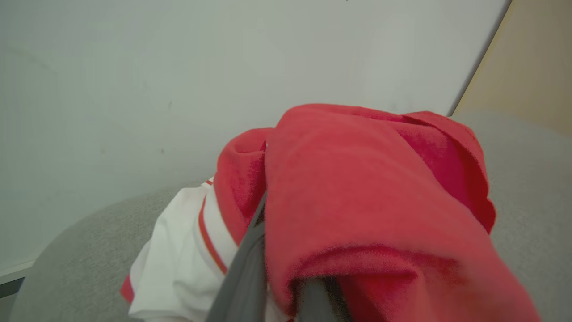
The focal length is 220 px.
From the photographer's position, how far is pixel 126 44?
300 mm

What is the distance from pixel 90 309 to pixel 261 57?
42.2 cm

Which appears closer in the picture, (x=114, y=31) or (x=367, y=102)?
(x=114, y=31)

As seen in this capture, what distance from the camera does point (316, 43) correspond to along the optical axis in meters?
0.442

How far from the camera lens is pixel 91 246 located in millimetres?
163

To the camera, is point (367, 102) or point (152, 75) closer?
point (152, 75)

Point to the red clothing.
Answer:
[366,188]

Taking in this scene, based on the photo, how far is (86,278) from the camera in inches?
5.59

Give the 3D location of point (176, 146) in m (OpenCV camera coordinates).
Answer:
(-0.214, -0.061, 0.426)

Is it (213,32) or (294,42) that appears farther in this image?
(294,42)

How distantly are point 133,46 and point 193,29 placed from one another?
3.58 inches

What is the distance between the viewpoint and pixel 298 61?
44.7 cm

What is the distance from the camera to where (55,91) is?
288mm

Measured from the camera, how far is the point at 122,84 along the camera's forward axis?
0.325 meters

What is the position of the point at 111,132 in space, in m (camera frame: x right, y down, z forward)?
(-0.289, -0.075, 0.354)

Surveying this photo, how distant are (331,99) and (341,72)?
0.066m

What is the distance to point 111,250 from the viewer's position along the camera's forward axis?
0.512ft

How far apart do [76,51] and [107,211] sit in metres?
0.242
